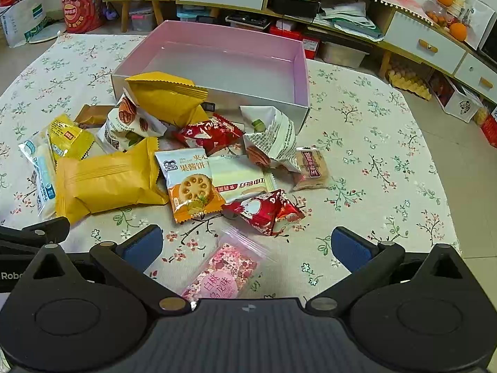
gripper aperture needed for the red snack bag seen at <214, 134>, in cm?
About 3.4cm.
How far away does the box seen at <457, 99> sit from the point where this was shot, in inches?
41.6in, roughly.
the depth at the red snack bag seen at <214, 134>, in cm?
That's 26.7cm.
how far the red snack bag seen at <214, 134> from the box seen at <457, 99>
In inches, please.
57.4in
